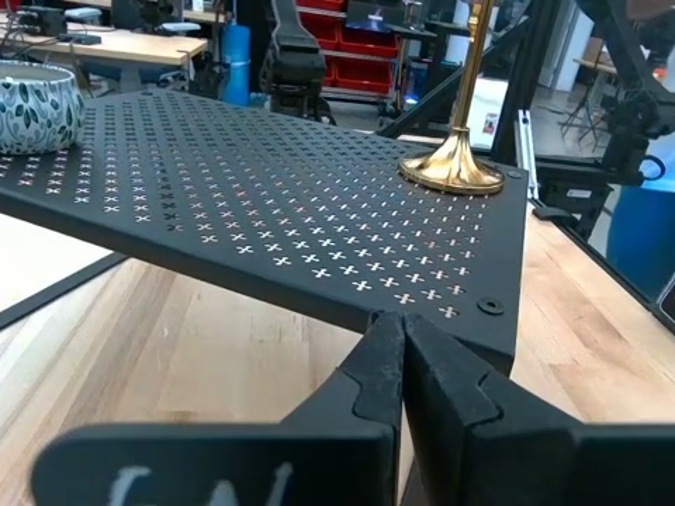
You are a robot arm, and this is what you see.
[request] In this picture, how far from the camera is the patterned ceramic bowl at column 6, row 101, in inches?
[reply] approximately 8.6 in
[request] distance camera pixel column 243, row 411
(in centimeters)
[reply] approximately 27.7 cm
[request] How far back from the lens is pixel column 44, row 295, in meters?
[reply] approximately 0.343 m
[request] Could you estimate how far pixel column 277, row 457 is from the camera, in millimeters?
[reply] approximately 34 mm
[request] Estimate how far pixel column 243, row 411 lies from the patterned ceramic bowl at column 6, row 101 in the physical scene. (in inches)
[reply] approximately 7.9 in
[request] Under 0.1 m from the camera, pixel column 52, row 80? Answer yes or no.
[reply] no
